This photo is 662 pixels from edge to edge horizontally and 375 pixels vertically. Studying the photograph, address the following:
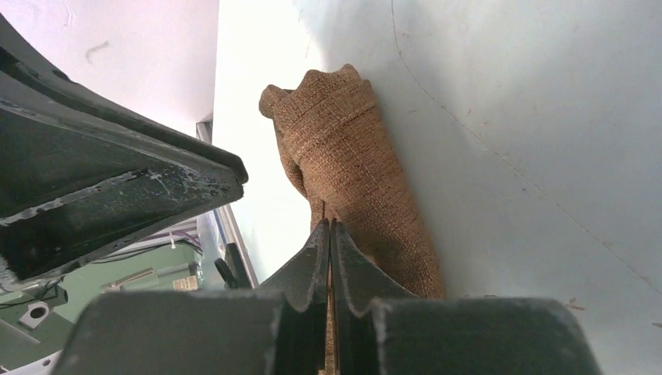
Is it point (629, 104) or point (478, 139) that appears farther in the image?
point (478, 139)

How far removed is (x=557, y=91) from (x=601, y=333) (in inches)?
2.47

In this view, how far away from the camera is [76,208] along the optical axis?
11.8cm

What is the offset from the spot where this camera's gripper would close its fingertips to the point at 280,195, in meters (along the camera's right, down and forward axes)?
(-0.040, -0.011, 0.117)

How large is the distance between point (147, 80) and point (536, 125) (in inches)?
18.73

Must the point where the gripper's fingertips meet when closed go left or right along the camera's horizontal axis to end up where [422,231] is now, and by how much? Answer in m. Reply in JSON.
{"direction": "right", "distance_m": 0.034}

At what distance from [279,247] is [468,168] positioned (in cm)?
20.8

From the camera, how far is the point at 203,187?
5.10 inches

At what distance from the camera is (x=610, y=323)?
83mm

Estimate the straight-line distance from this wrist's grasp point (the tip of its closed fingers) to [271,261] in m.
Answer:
0.185

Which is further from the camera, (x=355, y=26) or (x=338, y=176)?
(x=355, y=26)

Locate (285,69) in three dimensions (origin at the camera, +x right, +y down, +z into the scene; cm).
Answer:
(-3.2, -7.8, 22.0)

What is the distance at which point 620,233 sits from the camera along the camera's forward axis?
0.256 ft

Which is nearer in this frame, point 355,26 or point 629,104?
point 629,104

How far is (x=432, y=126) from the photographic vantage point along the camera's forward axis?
0.399 feet

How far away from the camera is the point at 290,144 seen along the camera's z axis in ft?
0.436

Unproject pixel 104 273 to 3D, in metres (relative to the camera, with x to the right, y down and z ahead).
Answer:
(-0.468, 0.174, 0.679)

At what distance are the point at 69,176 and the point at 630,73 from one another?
162 millimetres

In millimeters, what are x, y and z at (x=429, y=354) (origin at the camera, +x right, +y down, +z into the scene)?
(9, 15, 30)

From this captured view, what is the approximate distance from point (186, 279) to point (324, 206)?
2.408ft

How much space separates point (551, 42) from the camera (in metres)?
0.084

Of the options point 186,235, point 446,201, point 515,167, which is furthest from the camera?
point 186,235

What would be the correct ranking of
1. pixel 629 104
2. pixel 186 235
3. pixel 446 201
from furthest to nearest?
pixel 186 235
pixel 446 201
pixel 629 104

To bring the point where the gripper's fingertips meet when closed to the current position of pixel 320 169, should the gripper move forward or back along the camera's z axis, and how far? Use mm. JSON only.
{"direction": "back", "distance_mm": 21}

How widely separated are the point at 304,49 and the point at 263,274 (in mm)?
234

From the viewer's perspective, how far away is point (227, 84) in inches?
13.57

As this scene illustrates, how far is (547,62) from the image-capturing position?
0.279 ft
